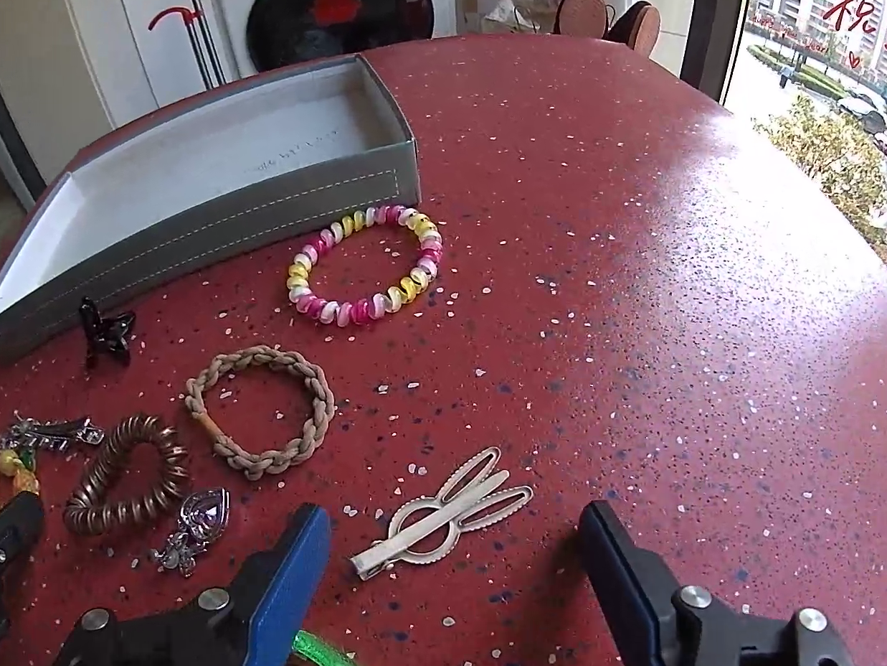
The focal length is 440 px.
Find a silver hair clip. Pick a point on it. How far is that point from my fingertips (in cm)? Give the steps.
Where the fingertips would meet: pixel (455, 519), depth ≈ 12.9 cm
Silver hair clip: pixel (465, 502), depth ≈ 12.9 cm
Forward = object depth - fingertip depth = 12.9 - 12.9 = 0.0 cm
Right of the fingertips ≈ 0.3 cm
Down from the fingertips ≈ -0.6 cm
Straight-line distance = sqrt(forward^2 + right^2 + down^2) = sqrt(0.0^2 + 0.3^2 + (-0.6)^2) = 0.7 cm
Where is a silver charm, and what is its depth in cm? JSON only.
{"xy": [203, 514], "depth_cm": 12.4}
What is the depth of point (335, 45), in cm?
87.2
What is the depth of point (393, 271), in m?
0.183
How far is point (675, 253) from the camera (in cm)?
18.6
